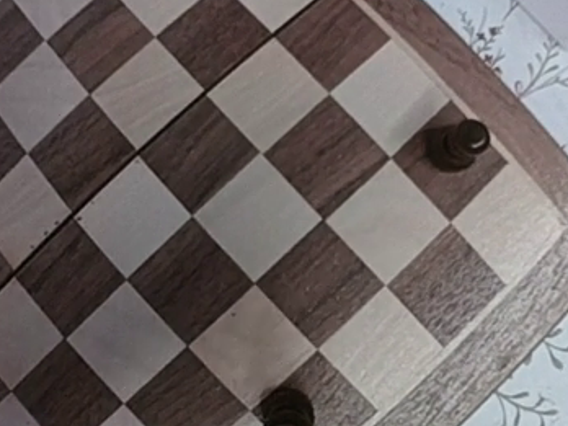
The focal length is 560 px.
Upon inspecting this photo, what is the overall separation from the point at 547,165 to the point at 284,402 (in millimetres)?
122

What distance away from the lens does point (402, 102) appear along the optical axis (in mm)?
184

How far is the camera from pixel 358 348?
0.178 metres

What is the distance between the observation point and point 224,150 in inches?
7.17

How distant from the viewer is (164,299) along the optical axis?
178 mm

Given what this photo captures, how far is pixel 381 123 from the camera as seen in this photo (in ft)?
0.602

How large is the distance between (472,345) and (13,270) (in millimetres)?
160

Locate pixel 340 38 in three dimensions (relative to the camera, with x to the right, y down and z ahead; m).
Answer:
(0.019, -0.060, 0.185)

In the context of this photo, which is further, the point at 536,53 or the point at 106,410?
the point at 536,53

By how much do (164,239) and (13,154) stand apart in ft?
0.210

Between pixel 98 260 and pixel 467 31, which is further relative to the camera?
pixel 467 31

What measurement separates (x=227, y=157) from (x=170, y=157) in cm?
1.9

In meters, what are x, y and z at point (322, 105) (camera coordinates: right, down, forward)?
(0.013, -0.036, 0.184)

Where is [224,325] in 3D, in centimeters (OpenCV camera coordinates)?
(-1.9, 3.7, 17.8)

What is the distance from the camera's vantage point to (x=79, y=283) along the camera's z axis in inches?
7.03

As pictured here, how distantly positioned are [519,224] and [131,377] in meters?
0.142

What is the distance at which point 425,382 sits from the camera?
0.582 feet

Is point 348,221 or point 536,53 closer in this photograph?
point 348,221

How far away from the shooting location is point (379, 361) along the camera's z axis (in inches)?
7.00

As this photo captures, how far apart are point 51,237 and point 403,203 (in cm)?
12.0

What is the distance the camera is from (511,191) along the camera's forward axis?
0.598 feet
